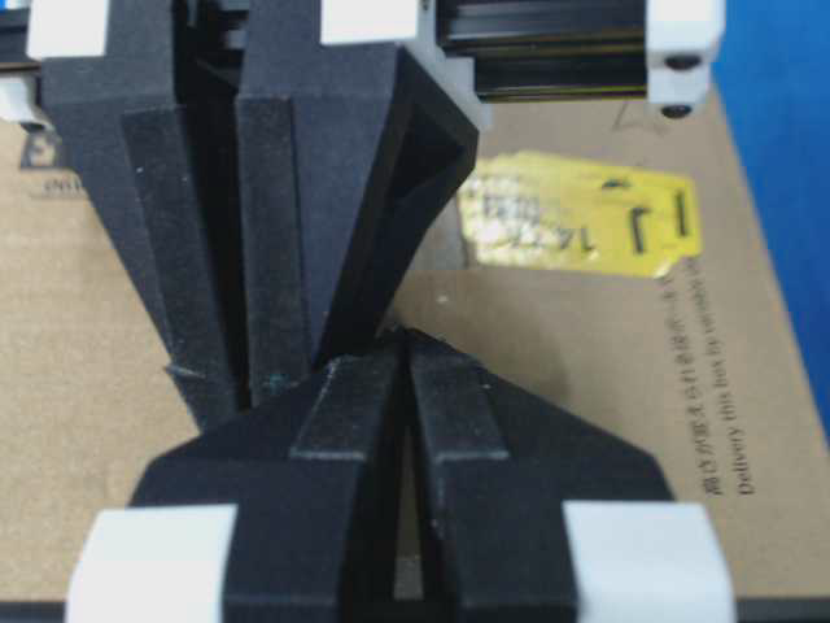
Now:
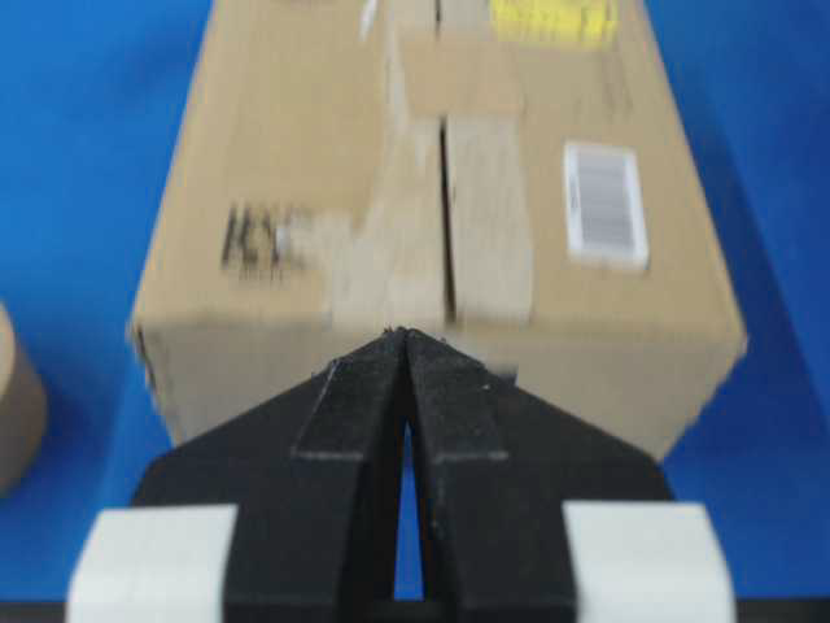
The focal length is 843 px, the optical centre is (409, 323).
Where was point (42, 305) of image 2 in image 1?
out of view
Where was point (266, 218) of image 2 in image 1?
out of view
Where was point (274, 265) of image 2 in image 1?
out of view
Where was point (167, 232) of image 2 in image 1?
out of view
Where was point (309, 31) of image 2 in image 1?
[86, 326]
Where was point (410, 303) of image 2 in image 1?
out of view
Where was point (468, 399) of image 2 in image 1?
on the gripper
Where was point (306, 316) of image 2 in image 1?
out of view
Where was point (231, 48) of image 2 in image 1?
out of view
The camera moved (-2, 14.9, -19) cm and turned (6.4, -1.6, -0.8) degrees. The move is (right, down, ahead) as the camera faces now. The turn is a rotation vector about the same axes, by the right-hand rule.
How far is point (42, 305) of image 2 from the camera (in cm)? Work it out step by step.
In image 1: out of view, so can't triangulate
Depth ≈ 40.5 cm
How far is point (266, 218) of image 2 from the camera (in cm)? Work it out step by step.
In image 1: out of view, so can't triangulate
Depth ≈ 30.0 cm
